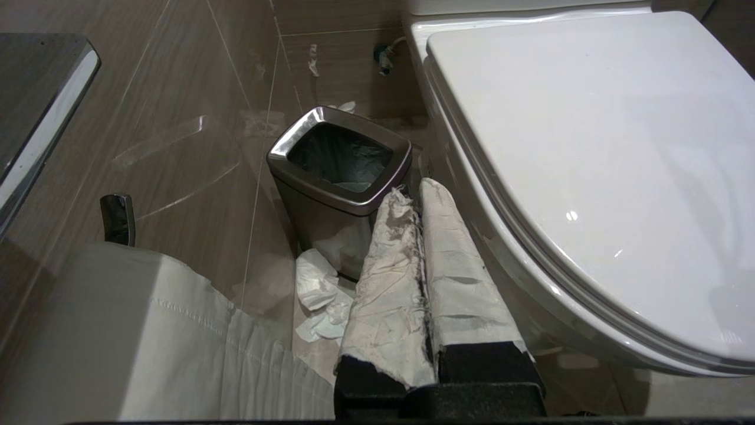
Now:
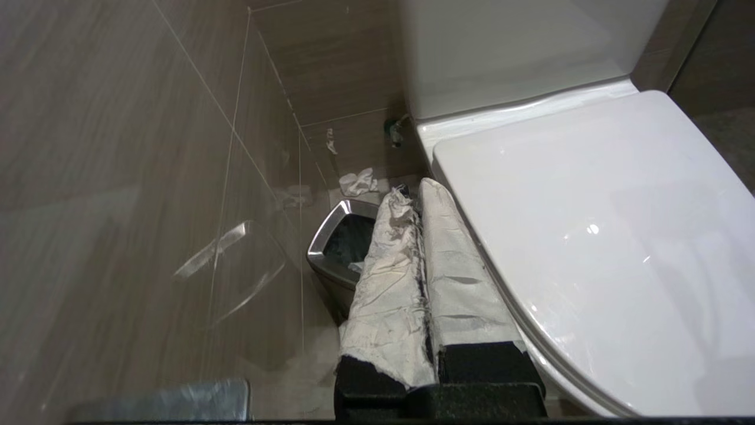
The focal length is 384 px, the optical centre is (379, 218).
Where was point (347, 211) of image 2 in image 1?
[319, 119]
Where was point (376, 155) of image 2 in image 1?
[361, 87]
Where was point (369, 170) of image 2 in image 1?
[351, 104]
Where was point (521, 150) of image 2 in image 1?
[529, 49]
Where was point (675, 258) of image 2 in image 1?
[696, 168]
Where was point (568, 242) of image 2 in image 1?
[575, 141]
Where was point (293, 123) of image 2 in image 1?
[272, 26]
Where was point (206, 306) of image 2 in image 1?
[105, 97]
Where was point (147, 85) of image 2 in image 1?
out of view
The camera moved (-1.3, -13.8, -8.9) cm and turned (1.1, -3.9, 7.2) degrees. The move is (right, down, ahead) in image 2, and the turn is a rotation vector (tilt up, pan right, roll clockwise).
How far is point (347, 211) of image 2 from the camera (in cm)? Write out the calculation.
Same point in image 1: (319, 119)
Lens distortion: small
With the camera's turn undone = (319, 119) rotated by (-1.1, 3.9, -7.2) degrees = (334, 134)
Shift in y = 134 − 211 = -77 px
Pixels from centre = 134 − 218 = -84 px
Depth = (focal length × move down − pixels from centre × move ahead) / shift = (384 × (-13.8) − (-84) × (-8.9)) / (-77) = (-5299.2 − 747.6) / (-77) = -6046.8 / (-77) = 78.5 cm
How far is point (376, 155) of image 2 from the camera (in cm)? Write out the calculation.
Same point in image 1: (361, 87)
Lens distortion: small
With the camera's turn undone = (361, 87) rotated by (-1.1, 3.9, -7.2) degrees = (371, 97)
Shift in y = 97 − 155 = -58 px
Pixels from centre = 97 − 218 = -121 px
Depth = (focal length × move down − pixels from centre × move ahead) / shift = (384 × (-13.8) − (-121) × (-8.9)) / (-58) = (-5299.2 − 1076.9) / (-58) = -6376.1 / (-58) = 109.9 cm
